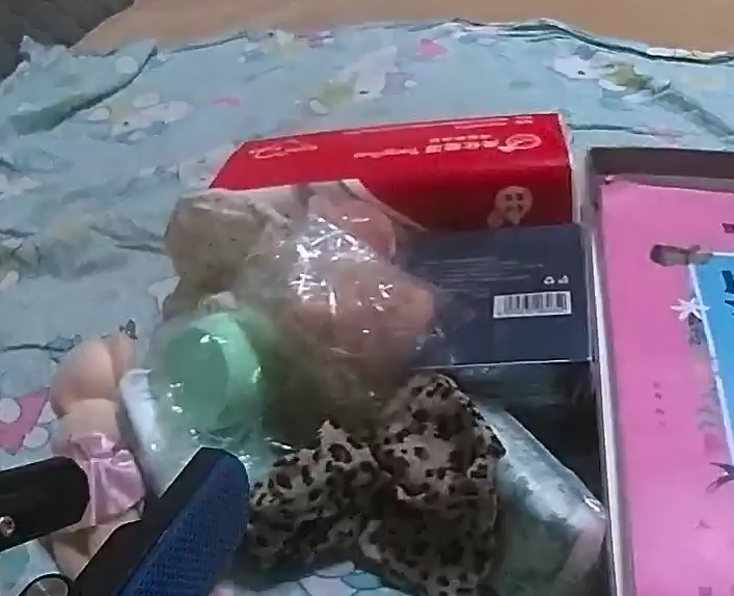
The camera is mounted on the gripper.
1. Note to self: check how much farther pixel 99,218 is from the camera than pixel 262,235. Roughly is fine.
Around 16 cm deeper.
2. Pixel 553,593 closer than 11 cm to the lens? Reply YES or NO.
NO
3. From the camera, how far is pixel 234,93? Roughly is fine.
It's 59 cm away.
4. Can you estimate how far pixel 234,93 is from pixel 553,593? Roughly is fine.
It comes to 54 cm.
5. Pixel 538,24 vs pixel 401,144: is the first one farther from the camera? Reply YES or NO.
YES
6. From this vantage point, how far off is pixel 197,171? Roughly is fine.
48 cm, roughly.
